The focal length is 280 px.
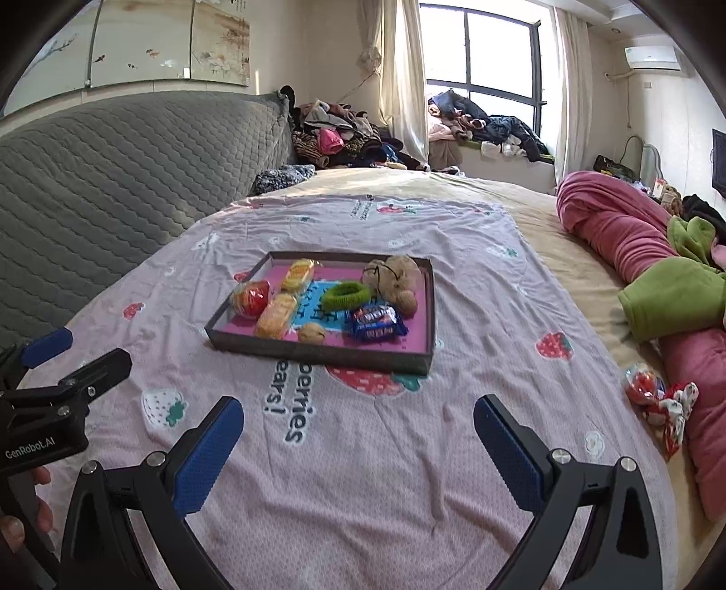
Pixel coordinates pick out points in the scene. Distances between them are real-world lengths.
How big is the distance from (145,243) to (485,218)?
3.352 ft

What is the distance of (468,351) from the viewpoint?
33.1 cm

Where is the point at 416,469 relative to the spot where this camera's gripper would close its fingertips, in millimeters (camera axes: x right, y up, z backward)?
(48, -95, -83)

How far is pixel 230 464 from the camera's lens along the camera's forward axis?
213 mm

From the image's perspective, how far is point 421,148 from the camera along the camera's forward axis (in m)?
2.095

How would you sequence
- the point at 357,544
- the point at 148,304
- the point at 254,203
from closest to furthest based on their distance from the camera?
the point at 357,544 < the point at 148,304 < the point at 254,203

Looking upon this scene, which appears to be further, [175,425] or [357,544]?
[175,425]

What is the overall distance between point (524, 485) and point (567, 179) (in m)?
1.009

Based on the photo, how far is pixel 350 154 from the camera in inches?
64.92

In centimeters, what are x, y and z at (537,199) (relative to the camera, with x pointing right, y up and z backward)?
(87.3, 57.9, -108.3)

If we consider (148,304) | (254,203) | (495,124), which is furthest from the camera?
(495,124)

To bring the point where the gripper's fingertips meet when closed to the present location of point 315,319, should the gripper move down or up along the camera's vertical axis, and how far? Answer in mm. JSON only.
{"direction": "up", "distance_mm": 33}

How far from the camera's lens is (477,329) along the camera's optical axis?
36.1cm

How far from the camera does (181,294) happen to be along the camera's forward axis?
0.458 metres

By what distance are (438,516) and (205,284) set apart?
52.6 centimetres

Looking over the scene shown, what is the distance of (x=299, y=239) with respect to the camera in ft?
1.982

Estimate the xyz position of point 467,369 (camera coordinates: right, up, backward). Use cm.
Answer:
(12.5, -6.1, -30.6)

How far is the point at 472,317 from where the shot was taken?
0.382 meters

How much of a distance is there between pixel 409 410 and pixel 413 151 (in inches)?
94.46

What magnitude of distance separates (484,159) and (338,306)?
2.720 meters

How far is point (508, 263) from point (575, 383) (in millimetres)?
316

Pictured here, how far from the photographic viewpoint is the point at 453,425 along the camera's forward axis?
247mm

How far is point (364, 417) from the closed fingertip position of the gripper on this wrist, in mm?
148

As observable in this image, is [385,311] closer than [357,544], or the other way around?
[357,544]

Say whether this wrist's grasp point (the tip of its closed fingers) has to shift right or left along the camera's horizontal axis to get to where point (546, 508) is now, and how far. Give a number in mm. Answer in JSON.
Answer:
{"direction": "right", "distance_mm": 44}

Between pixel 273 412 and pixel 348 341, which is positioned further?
pixel 348 341

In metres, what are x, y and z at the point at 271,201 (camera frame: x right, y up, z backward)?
(-0.313, 0.405, -0.880)
